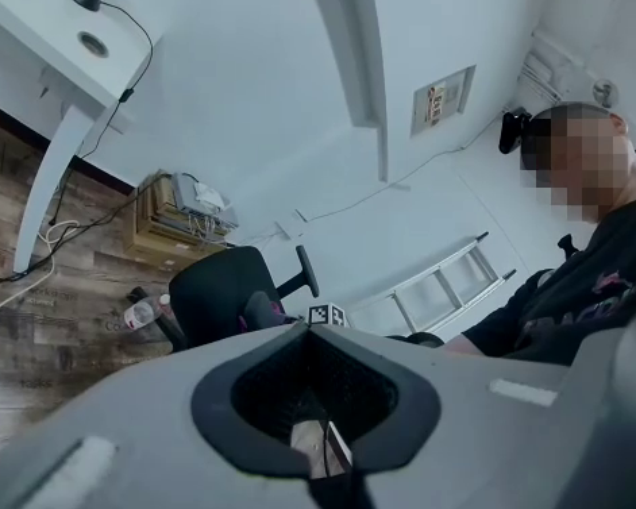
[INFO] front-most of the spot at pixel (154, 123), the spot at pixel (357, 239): spot at pixel (154, 123)
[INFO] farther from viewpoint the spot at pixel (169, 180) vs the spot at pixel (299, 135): spot at pixel (299, 135)
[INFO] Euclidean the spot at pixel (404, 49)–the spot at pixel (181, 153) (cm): 114.7
